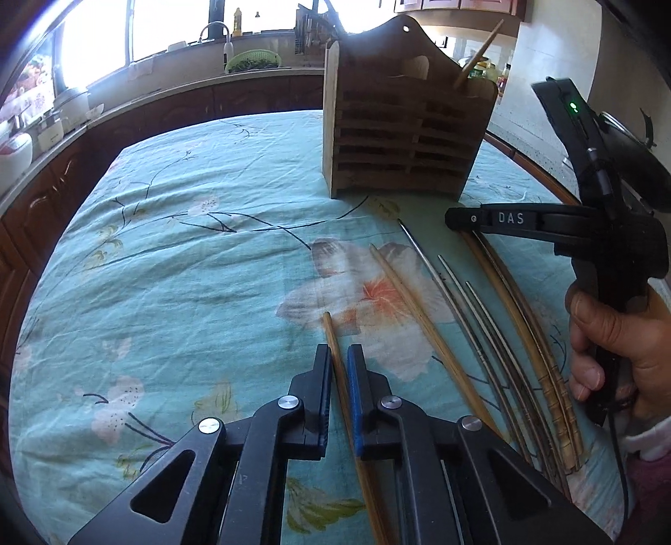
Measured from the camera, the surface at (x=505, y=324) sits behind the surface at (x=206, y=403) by 0.051 metres.
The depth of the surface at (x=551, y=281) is 0.188 metres.
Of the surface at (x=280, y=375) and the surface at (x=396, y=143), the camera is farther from the surface at (x=396, y=143).
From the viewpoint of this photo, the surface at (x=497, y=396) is 0.123 metres away.
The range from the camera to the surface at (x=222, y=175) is 0.234 metres.
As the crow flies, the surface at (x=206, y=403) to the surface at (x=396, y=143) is 0.229 metres.
